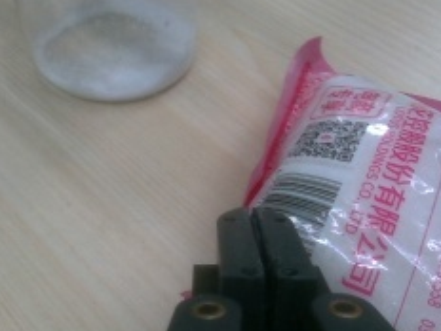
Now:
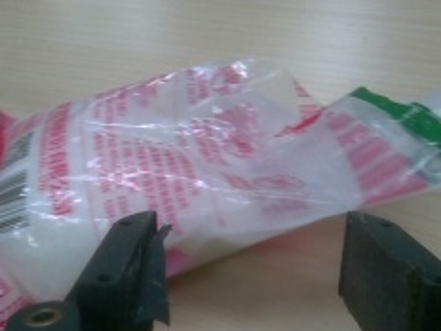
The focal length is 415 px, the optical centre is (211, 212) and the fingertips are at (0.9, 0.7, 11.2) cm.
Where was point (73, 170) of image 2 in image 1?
[403, 234]
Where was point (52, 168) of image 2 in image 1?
[375, 209]
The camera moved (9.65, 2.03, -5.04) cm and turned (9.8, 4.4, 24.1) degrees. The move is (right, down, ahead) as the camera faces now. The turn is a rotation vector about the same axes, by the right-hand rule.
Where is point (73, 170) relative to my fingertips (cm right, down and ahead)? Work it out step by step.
Match in image 1: (403, 234)
Lens distortion: small
Corrected for the turn = (403, 234) rotated by (-9.8, -4.4, -24.1) degrees = (375, 230)
Disparity in x = 375 − 73 = 302 px
Pixels from centre = 375 − 211 = 164 px
Depth = (focal length × move right − pixels from centre × move ahead) / disparity = (415 × 9.65 − 164 × (-5.04)) / 302 = (4004.75 − (-826.56)) / 302 = 4831.31 / 302 = 16.0 cm
Right of the camera = (x − centre x) × depth / focal length = (73 − 211) × 16.0 / 415 = -5.3 cm
Down from the camera = (y − centre y) × depth / focal length = (170 − 212) × 16.0 / 415 = -1.6 cm
Offset = (right, down, depth) − fingertips = (-5.3, -1.6, 16.0) − (0.9, 0.7, 11.2) = (-6.2, -2.3, 4.8) cm
Is that point where the fingertips would close? no
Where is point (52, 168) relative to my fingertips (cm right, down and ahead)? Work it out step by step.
Match in image 1: (375, 209)
Lens distortion: small
Corrected for the turn = (375, 209) rotated by (-9.8, -4.4, -24.1) degrees = (339, 219)
Disparity in x = 339 − 52 = 287 px
Pixels from centre = 339 − 211 = 128 px
Depth = (focal length × move right − pixels from centre × move ahead) / disparity = (415 × 9.65 − 128 × (-5.04)) / 287 = (4004.75 − (-645.12)) / 287 = 4649.87 / 287 = 16.2 cm
Right of the camera = (x − centre x) × depth / focal length = (52 − 211) × 16.2 / 415 = -6.2 cm
Down from the camera = (y − centre y) × depth / focal length = (168 − 212) × 16.2 / 415 = -1.7 cm
Offset = (right, down, depth) − fingertips = (-6.2, -1.7, 16.2) − (0.9, 0.7, 11.2) = (-7.1, -2.4, 5.0) cm
Is that point where the fingertips would close? no
